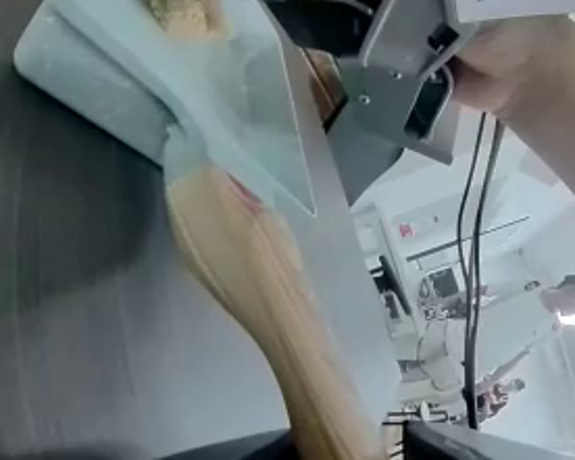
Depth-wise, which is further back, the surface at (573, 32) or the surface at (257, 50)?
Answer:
I think the surface at (257, 50).
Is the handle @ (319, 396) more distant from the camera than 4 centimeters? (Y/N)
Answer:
Y.
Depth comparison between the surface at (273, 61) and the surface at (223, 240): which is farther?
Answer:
The surface at (273, 61) is deeper.
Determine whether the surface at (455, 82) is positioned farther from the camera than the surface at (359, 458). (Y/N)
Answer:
Y.
